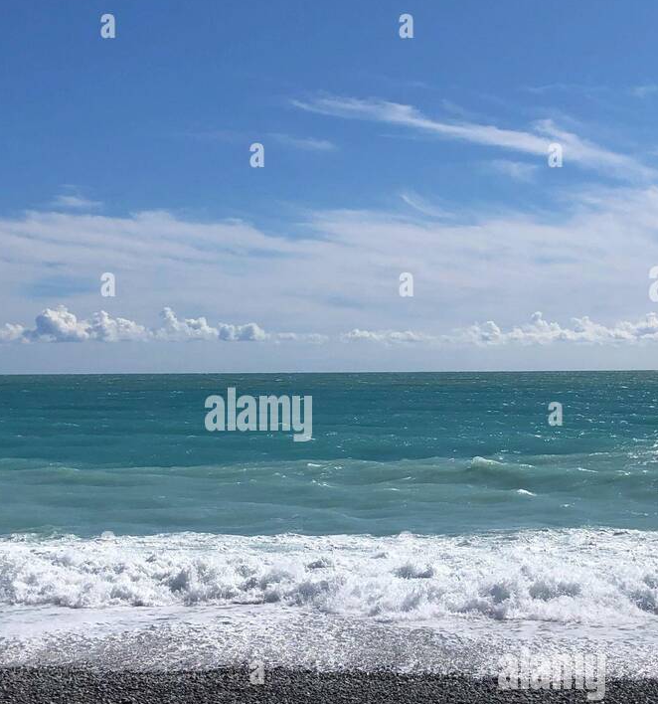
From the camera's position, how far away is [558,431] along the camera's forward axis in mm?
47789

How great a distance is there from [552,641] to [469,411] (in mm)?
45096

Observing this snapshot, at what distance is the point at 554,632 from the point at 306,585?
13.2 feet

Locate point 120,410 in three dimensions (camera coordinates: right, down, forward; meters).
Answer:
(-10.92, 3.05, 56.83)

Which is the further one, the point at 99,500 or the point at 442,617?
the point at 99,500

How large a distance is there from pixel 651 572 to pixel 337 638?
19.1 feet

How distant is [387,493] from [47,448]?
15690 millimetres

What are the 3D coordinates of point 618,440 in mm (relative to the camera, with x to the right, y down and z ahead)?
(11311, 3505, 43570)

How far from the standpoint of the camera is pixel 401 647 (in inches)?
491

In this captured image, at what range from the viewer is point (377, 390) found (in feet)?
254

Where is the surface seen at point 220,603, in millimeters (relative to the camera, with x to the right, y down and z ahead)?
(-1559, 3603, 15406)

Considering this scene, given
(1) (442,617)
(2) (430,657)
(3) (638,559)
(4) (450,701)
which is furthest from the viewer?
(3) (638,559)

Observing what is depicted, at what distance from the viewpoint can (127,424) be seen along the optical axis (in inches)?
1907

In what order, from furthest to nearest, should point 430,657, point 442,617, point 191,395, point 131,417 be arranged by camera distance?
point 191,395
point 131,417
point 442,617
point 430,657

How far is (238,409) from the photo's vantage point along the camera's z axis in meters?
60.5

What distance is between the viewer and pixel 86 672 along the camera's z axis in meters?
11.0

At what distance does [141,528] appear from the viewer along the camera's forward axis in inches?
926

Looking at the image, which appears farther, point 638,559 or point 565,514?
point 565,514

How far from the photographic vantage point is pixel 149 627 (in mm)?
13589

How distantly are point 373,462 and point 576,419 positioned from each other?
843 inches

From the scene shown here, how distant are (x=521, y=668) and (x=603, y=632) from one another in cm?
243

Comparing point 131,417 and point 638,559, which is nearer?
point 638,559

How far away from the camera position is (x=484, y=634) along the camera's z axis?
1322 cm
